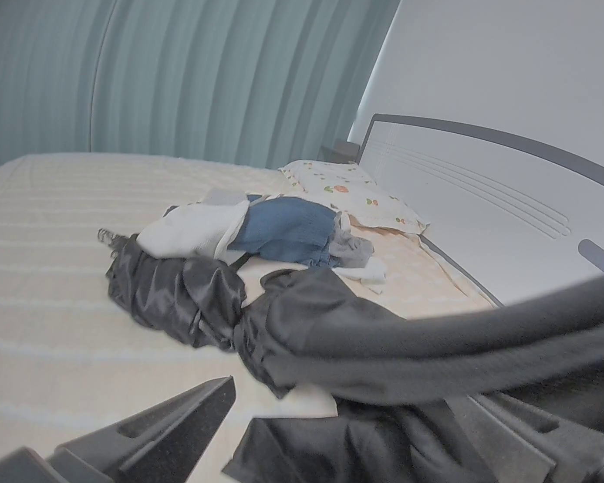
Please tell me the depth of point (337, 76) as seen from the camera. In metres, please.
1.324 metres
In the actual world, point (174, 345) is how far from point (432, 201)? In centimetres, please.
82.5 centimetres
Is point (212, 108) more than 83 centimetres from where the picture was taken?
yes
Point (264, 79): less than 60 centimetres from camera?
no
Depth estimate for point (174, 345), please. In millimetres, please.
231 millimetres
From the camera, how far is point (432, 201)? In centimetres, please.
72.0 centimetres
